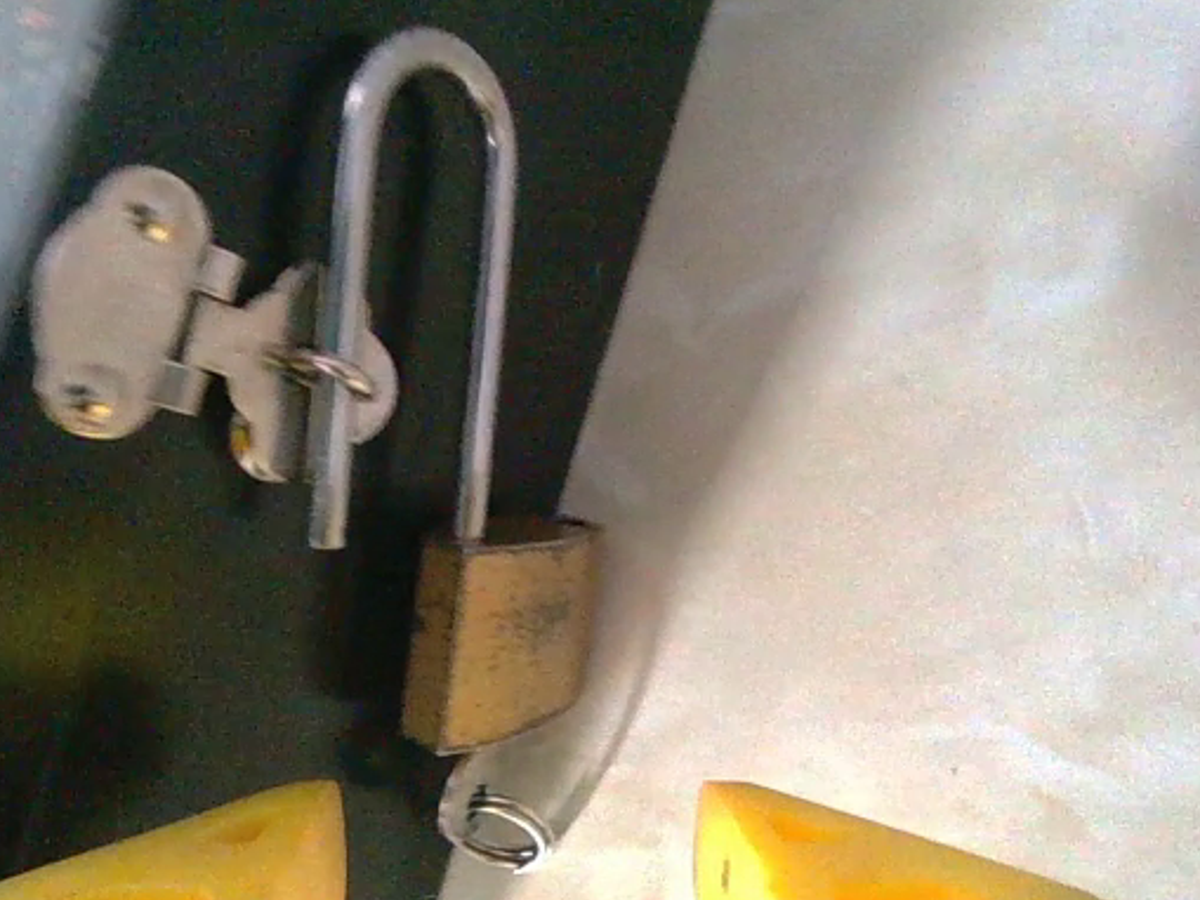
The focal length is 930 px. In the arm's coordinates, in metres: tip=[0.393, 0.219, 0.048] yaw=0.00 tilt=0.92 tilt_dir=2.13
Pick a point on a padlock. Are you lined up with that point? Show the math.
Padlock: pixel (505, 585)
Going straight down, the gripper lands at: (678, 809)
Offset right in the image ≈ -0.009 m
Offset up in the image ≈ 0.027 m
Image right, in the arm's axes = (cos(yaw), sin(yaw)) = (cos(0.00), sin(0.00)) = (1.000, 0.000)
Image up, in the arm's axes = (-sin(yaw), cos(yaw)) = (0.000, 1.000)
Move = offset right × image right + offset up × image up = -0.009 × (1.000, 0.000) + 0.027 × (0.000, 1.000) = (-0.009, 0.027) m
New position = tip + move = (0.393, 0.219) + (-0.009, 0.027) = (0.384, 0.246) m
Distance to move = √((-0.009)² + 0.027²) = 0.028 m
Lined up (within 0.02 m)? 0.028 ≥ 0.02, so no
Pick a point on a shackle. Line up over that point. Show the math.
Shackle: pixel (416, 50)
Going straight down, the gripper lands at: (678, 809)
Offset right in the image ≈ 0.005 m (measured in the arm's xy plane; from this camera angle, the point appears left of the landing spot)
Offset up in the image ≈ 0.076 m
Image right, in the arm's axes = (cos(yaw), sin(yaw)) = (cos(0.00), sin(0.00)) = (1.000, 0.000)
Image up, in the arm's axes = (-sin(yaw), cos(yaw)) = (0.000, 1.000)
Move = offset right × image right + offset up × image up = 0.005 × (1.000, 0.000) + 0.076 × (0.000, 1.000) = (0.005, 0.076) m
New position = tip + move = (0.393, 0.219) + (0.005, 0.076) = (0.398, 0.295) m
Distance to move = √(0.005² + 0.076²) = 0.076 m
Lined up before moving (within 0.02 m)? 0.076 ≥ 0.02, so no
